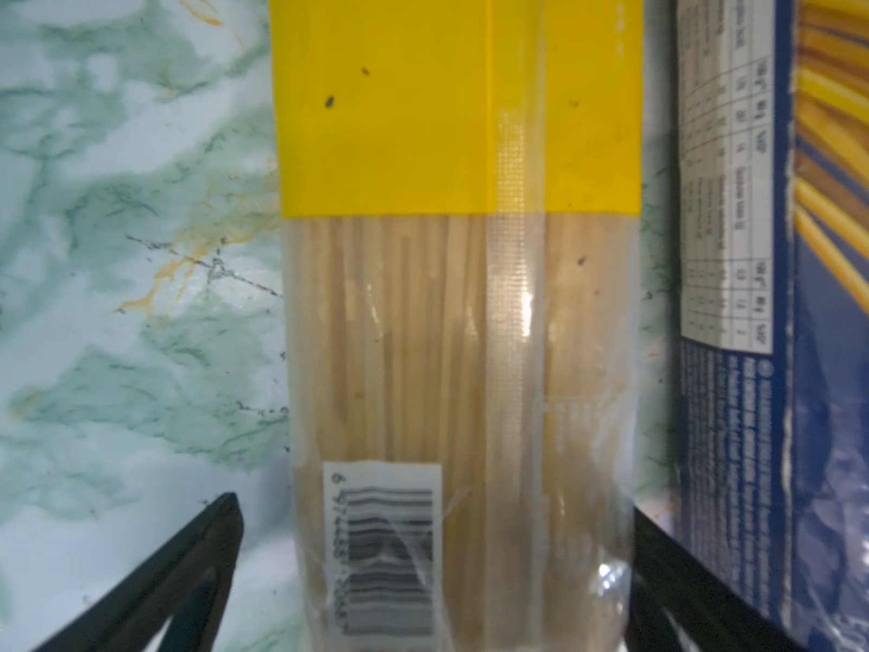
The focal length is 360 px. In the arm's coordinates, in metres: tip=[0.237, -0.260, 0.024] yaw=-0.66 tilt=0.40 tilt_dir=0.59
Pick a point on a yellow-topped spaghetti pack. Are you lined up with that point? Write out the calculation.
Yellow-topped spaghetti pack: pixel (455, 113)
Spot straight below the gripper: (412, 512)
Gap right in the image ~ 0.006 m
Gap up in the image ~ 0.087 m
Image right, in the arm's axes = (cos(yaw), sin(yaw)) = (cos(-0.66), sin(-0.66)) = (0.790, -0.613)
Image up, in the arm's axes = (-sin(yaw), cos(yaw)) = (0.613, 0.790)
Move = gap right * image right + gap up * image up = 0.006 * (0.790, -0.613) + 0.087 * (0.613, 0.790) = (0.058, 0.065) m
Goal = tip + move = (0.237, -0.260) + (0.058, 0.065) = (0.295, -0.195) m
Length of the move = sqrt(0.058**2 + 0.065**2) = 0.087 m
Lined up (within 0.02 m)? 0.087 >= 0.02, so no
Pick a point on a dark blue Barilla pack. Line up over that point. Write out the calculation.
Dark blue Barilla pack: pixel (832, 338)
Spot straight below the gripper: (412, 512)
Gap right in the image ~ 0.090 m
Gap up in the image ~ 0.044 m
Image right, in the arm's axes = (cos(yaw), sin(yaw)) = (cos(-0.66), sin(-0.66)) = (0.790, -0.613)
Image up, in the arm's axes = (-sin(yaw), cos(yaw)) = (0.613, 0.790)
Move = gap right * image right + gap up * image up = 0.090 * (0.790, -0.613) + 0.044 * (0.613, 0.790) = (0.098, -0.020) m
Goal = tip + move = (0.237, -0.260) + (0.098, -0.020) = (0.335, -0.280) m
Length of the move = sqrt(0.098**2 + (-0.020)**2) = 0.100 m
Lined up to begin with (within 0.02 m)? 0.100 >= 0.02, so no
